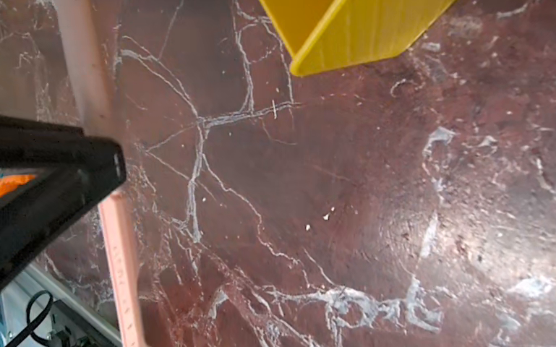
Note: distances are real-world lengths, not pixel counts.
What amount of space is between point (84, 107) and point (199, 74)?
0.123m

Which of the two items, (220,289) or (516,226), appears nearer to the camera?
(516,226)

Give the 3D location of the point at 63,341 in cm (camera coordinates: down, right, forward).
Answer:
(15.8, -21.5, 52.5)

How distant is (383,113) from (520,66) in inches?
2.42

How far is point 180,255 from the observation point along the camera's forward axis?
0.360 meters

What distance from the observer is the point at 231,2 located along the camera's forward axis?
0.265 metres

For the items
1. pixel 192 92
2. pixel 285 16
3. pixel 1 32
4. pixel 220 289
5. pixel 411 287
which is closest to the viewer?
pixel 285 16

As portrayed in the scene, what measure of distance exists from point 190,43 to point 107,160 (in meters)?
0.134

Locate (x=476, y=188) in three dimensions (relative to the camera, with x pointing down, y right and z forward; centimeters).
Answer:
(0.5, 7.9, 18.6)

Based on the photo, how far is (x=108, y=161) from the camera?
18.5 centimetres

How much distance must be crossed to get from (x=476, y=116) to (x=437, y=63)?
0.025 metres

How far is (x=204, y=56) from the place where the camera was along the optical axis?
0.958ft

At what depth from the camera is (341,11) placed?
13.4 centimetres

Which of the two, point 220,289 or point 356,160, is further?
point 220,289

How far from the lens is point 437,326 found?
0.213 metres

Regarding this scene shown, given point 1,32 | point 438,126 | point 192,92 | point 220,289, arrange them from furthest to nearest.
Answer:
1. point 1,32
2. point 220,289
3. point 192,92
4. point 438,126

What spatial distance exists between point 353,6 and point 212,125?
0.177 m

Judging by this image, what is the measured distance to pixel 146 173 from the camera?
14.56 inches

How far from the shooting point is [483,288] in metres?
0.193

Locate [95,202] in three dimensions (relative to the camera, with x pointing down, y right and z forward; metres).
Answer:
(0.010, -0.065, 0.186)

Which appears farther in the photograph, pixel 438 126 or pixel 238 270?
pixel 238 270

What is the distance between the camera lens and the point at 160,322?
404mm

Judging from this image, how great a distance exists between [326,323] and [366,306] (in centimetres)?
3.2
